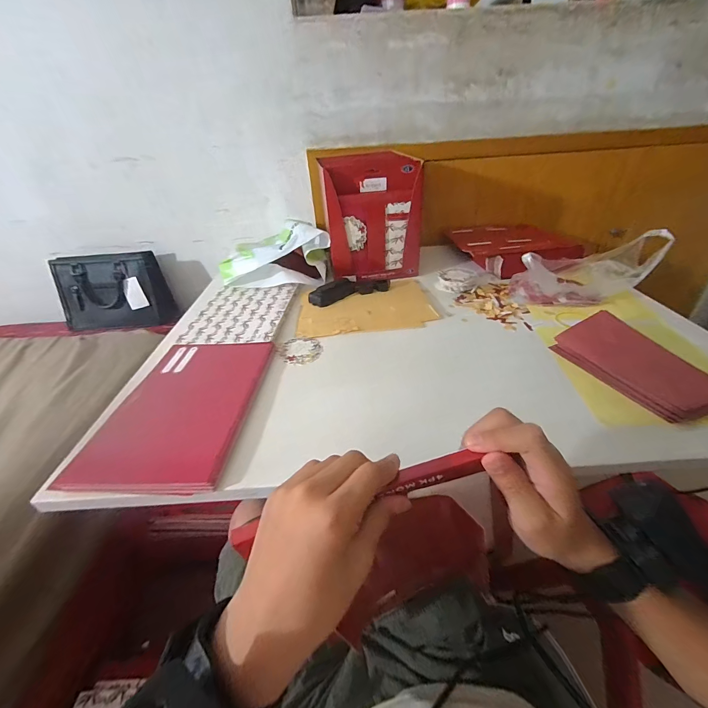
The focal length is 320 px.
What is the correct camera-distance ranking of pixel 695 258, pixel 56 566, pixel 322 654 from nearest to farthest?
1. pixel 322 654
2. pixel 56 566
3. pixel 695 258

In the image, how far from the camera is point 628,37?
69.1 centimetres

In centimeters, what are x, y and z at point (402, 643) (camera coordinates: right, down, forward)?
(5.2, 30.2, 34.1)

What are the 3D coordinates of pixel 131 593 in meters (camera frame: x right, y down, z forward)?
(-0.419, 0.450, 0.632)

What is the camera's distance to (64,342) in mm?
831

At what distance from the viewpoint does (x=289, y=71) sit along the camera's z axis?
0.737 meters

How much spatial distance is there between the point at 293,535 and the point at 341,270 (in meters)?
0.624

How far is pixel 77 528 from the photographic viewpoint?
1.813ft

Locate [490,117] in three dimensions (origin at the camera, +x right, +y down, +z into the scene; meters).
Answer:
(0.355, -0.614, 0.803)

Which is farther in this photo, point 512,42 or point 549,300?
point 512,42

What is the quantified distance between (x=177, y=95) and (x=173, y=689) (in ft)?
3.427

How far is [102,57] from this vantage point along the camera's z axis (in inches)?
28.58

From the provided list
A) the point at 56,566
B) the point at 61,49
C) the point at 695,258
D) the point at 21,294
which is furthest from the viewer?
the point at 21,294

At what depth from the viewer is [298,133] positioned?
2.643ft

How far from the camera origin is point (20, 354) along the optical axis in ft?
2.605

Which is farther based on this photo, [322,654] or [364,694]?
[322,654]

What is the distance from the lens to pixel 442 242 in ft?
3.266

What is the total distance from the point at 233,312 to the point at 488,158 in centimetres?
78.6

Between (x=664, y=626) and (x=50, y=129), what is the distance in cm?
132.5

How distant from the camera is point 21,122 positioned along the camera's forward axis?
775mm

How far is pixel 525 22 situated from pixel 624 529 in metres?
1.018

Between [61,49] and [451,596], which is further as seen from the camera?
[61,49]

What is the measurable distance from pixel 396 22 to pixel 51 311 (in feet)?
4.724
